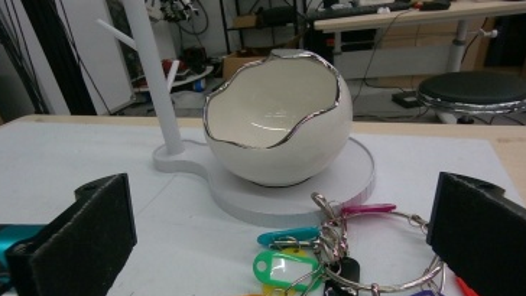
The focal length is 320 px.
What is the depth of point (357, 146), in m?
0.337
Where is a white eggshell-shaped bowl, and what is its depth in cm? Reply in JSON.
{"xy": [278, 117], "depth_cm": 33.2}
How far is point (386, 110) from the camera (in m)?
1.998
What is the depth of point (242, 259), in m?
0.241
